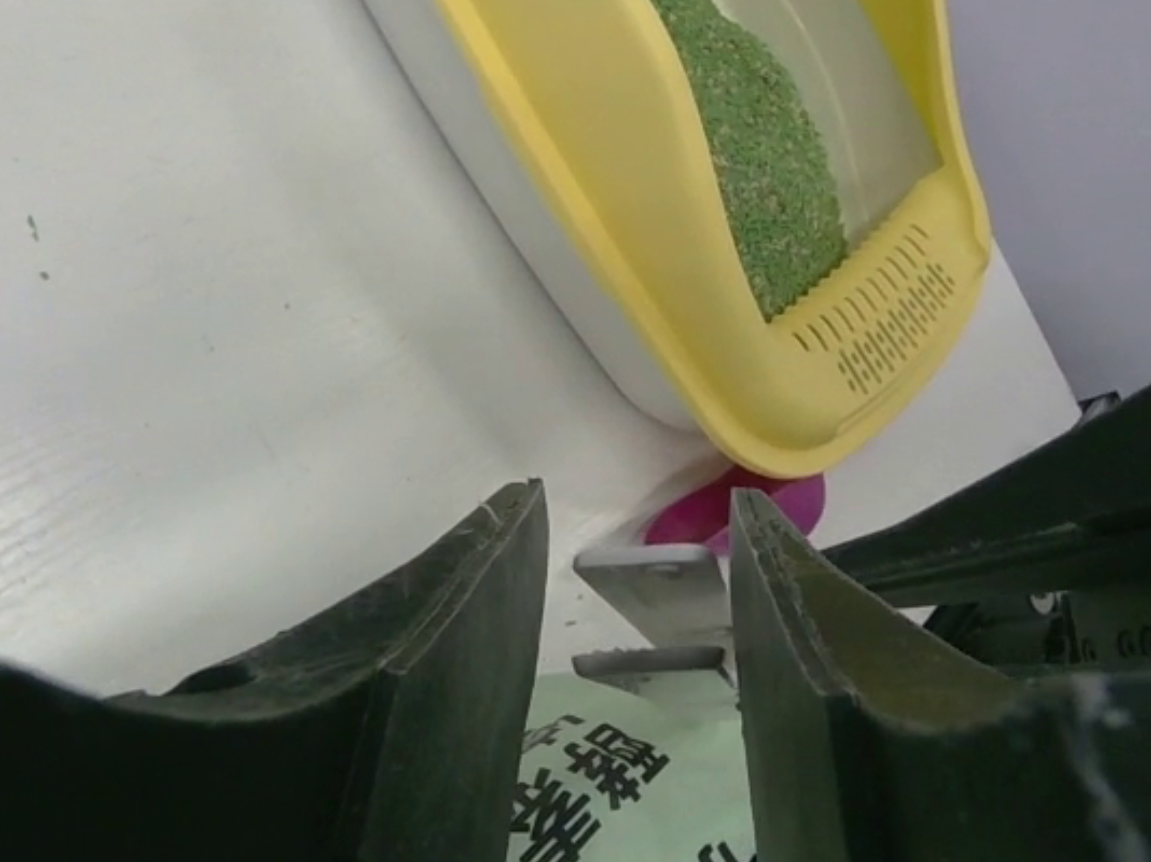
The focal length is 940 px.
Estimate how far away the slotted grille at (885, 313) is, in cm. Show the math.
Actual span ≈ 4.5 cm
Edge pixels: (860, 285), (917, 349)
Apparent span = sqrt((917 - 860)^2 + (349 - 285)^2) = 86 px
Depth = focal length * actual span / apparent span = 940 * 4.5 / 86 = 49.2 cm
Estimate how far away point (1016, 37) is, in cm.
70.8
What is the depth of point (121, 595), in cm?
32.9
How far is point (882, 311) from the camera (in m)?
0.488
